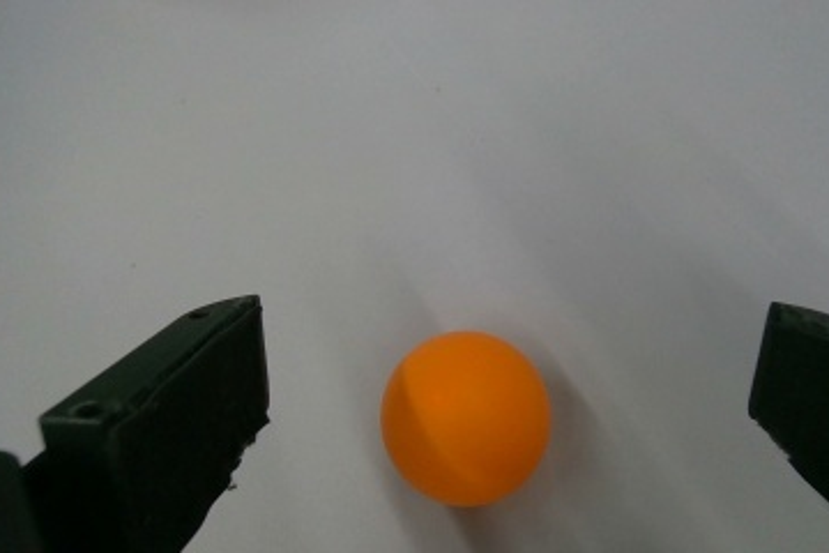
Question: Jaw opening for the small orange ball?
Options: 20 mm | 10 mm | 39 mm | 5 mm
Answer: 39 mm

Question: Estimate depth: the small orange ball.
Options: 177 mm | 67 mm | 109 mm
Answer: 109 mm

